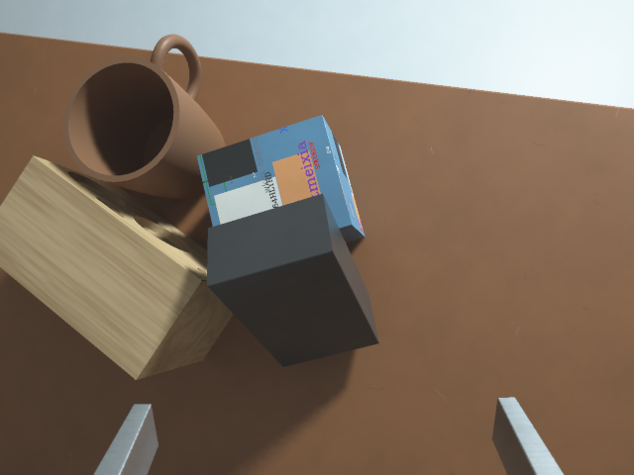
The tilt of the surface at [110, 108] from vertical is 2 degrees.
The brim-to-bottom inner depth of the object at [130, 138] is 9 centimeters.
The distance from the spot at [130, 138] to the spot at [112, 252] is 13 centimeters.
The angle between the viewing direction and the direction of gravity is 13 degrees.
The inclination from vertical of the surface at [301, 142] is 90 degrees.
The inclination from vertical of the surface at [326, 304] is 30 degrees.
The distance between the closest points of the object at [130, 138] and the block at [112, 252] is 1 centimeter.
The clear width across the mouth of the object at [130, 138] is 8 centimeters.
